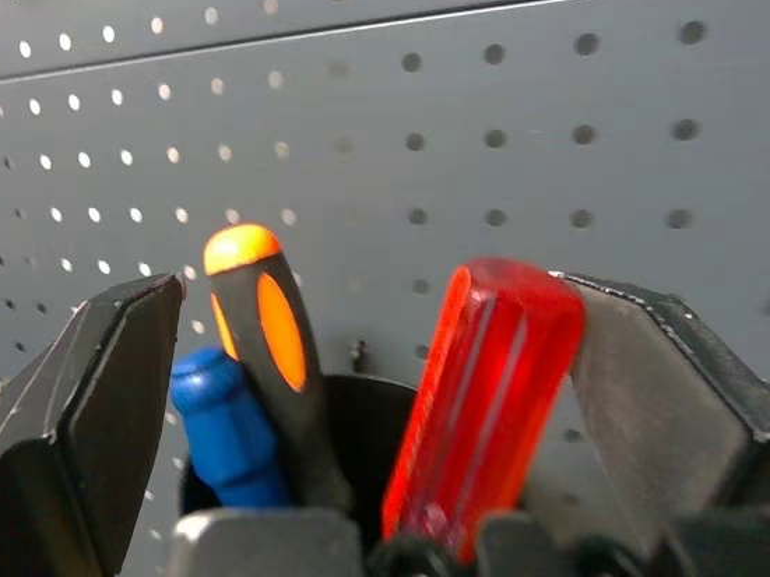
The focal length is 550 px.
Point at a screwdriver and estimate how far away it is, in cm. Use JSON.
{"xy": [480, 387], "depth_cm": 9.4}
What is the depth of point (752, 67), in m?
0.13
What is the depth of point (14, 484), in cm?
6.0
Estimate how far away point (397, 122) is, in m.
0.17
